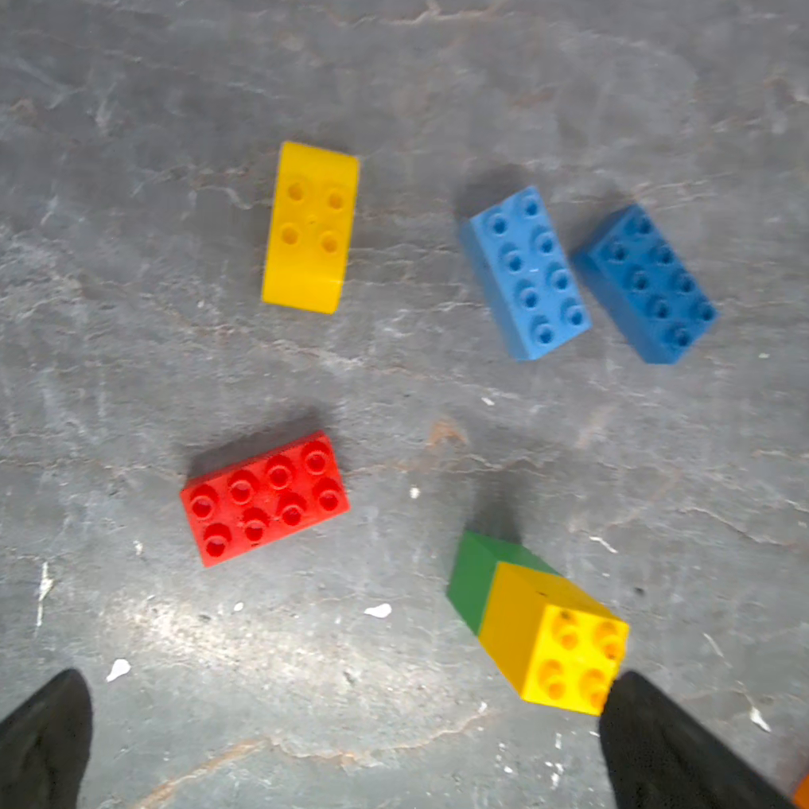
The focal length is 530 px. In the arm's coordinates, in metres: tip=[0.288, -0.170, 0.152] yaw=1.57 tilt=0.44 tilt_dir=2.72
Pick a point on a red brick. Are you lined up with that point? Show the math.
Red brick: pixel (265, 498)
Going straight down, the gripper lands at: (293, 500)
Error right in the image ~ -0.011 m
Error up in the image ~ 0.001 m
Image right, in the arm's axes = (cos(yaw), sin(yaw)) = (cos(1.57), sin(1.57)) = (0.001, 1.000)
Image up, in the arm's axes = (-sin(yaw), cos(yaw)) = (-1.000, 0.001)
Move = error right * image right + error up * image up = -0.011 * (0.001, 1.000) + 0.001 * (-1.000, 0.001) = (-0.001, -0.011) m
Goal = tip + move = (0.288, -0.170) + (-0.001, -0.011) = (0.287, -0.181) m
Distance to move = sqrt((-0.001)**2 + (-0.011)**2) = 0.011 m
Lined up (within 0.02 m)? 0.011 < 0.02, so yes
